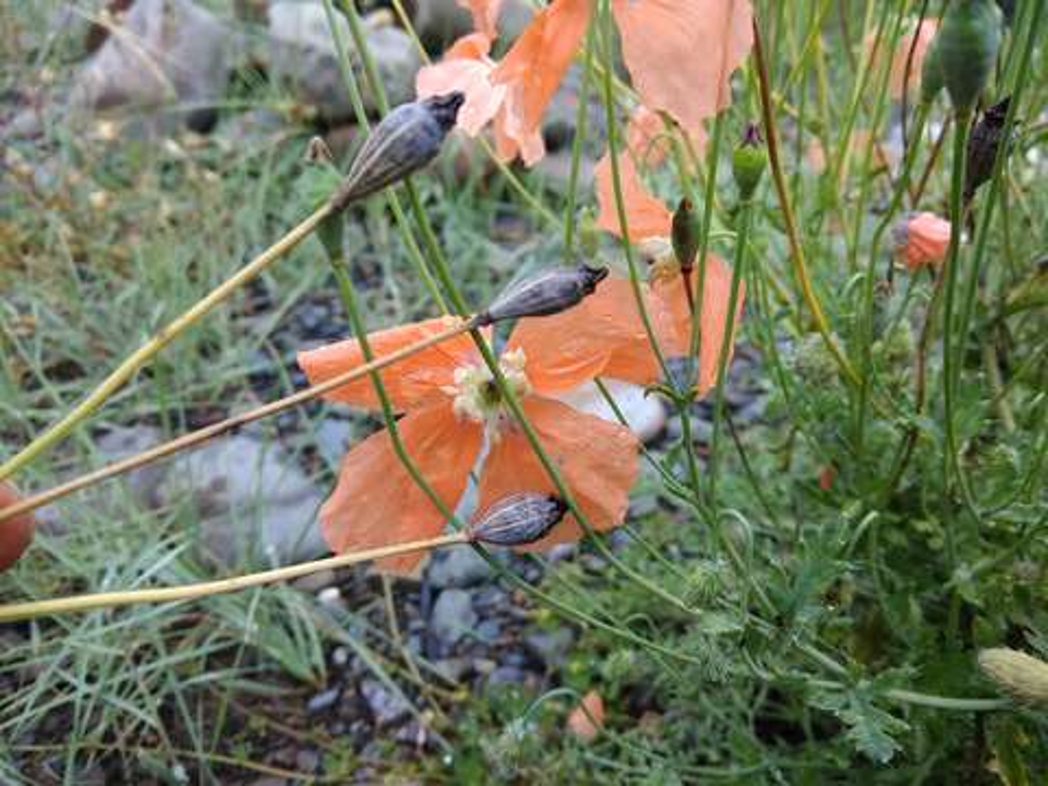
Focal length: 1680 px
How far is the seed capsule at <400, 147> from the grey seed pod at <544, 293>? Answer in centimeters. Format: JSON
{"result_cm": 2.6}
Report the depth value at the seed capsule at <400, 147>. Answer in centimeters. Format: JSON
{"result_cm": 19.1}
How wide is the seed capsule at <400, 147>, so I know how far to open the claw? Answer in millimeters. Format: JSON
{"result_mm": 7}
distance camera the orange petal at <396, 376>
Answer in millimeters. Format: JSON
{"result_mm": 238}
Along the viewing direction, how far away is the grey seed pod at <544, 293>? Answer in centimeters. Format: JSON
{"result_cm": 20.3}
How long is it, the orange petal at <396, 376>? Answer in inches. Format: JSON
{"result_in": 1.0}
